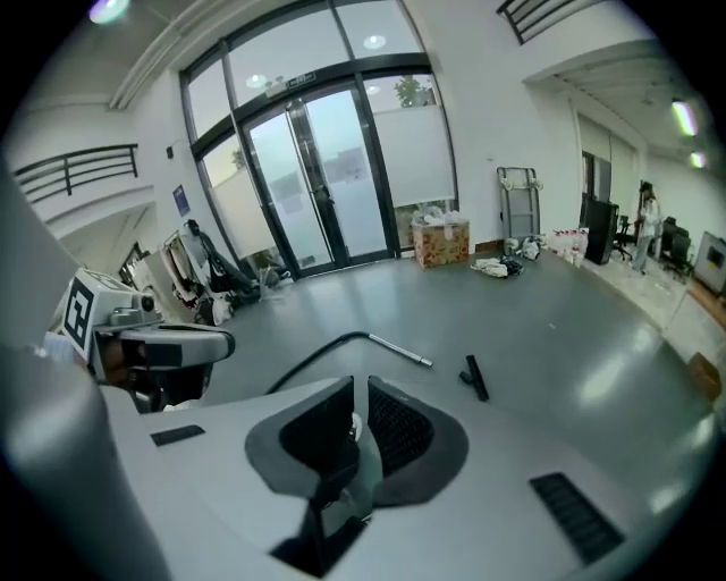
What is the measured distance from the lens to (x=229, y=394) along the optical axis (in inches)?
41.90

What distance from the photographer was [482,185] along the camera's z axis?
1.65 metres

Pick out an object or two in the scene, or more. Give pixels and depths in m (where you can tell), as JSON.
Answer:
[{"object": "glass doors", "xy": [330, 182]}, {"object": "nozzle", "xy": [473, 379], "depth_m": 0.796}]

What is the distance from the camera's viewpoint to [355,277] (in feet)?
7.27

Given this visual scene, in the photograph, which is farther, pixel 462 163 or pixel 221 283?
pixel 221 283

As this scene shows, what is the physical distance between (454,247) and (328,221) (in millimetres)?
1665

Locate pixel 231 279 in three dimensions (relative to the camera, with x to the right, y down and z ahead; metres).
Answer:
(-1.865, -0.240, 2.135)

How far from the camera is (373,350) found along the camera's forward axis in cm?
118.6

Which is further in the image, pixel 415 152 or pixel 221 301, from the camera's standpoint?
pixel 221 301

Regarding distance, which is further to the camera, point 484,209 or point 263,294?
point 263,294

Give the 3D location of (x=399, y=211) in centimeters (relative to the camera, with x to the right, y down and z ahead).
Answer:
(51.6, -113.6, 213.7)

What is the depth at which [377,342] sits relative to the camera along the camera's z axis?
1.24 m

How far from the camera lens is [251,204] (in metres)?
2.05

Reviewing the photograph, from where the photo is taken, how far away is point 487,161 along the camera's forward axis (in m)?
1.47

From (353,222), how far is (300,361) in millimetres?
1839

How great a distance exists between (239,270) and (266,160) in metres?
1.68

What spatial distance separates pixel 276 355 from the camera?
4.394ft

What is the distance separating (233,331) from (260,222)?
1.56 m
